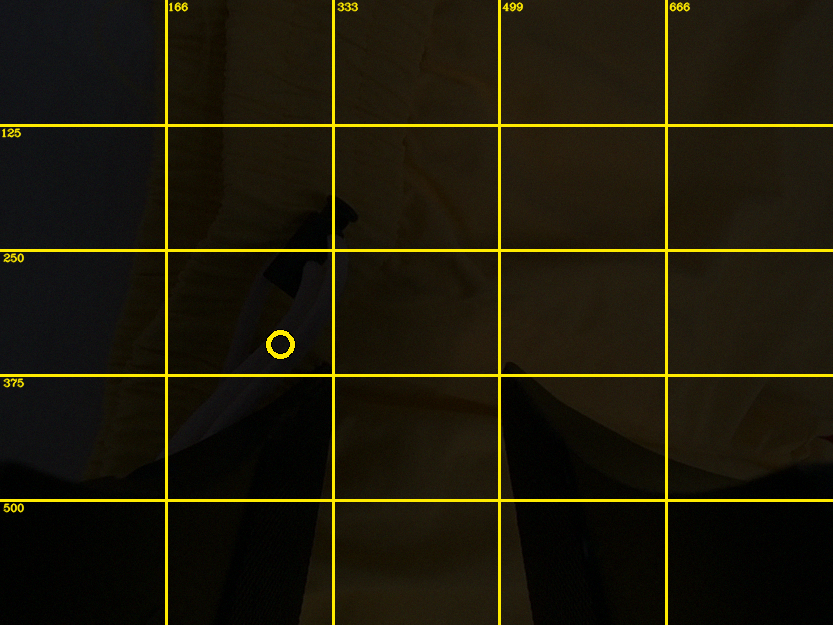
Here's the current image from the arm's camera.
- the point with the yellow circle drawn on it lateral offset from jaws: Left by 0.026 m
